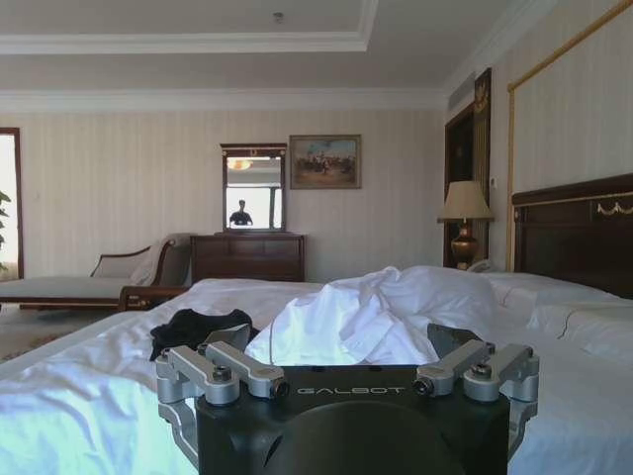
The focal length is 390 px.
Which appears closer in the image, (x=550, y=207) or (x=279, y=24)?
(x=550, y=207)

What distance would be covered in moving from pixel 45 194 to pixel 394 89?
13.522 feet

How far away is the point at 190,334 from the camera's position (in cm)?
110.0

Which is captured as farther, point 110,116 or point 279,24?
point 110,116

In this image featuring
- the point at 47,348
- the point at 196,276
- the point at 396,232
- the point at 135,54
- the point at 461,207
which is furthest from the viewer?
the point at 396,232

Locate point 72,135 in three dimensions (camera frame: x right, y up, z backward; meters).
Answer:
(-2.795, 1.220, -4.377)

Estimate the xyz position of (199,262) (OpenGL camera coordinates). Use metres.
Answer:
(-1.210, -0.205, -3.936)

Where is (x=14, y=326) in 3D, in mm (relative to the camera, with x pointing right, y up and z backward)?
(-2940, -808, -3718)

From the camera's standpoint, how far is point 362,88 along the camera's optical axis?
14.026 feet

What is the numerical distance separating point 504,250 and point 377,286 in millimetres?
2188

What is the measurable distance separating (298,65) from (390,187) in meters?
1.611

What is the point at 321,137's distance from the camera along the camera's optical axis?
4340mm

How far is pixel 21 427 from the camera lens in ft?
2.565

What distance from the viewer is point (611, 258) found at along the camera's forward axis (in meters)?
1.758

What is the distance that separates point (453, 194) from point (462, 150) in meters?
1.318

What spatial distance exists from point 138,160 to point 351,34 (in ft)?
8.846

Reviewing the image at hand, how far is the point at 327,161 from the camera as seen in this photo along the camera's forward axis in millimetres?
4350

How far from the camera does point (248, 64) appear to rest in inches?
142.67

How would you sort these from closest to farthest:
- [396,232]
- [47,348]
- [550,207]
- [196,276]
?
1. [47,348]
2. [550,207]
3. [196,276]
4. [396,232]

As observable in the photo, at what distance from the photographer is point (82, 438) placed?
780 mm

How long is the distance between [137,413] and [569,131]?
7.902 ft

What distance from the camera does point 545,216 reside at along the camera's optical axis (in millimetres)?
2281

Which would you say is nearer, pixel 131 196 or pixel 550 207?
pixel 550 207
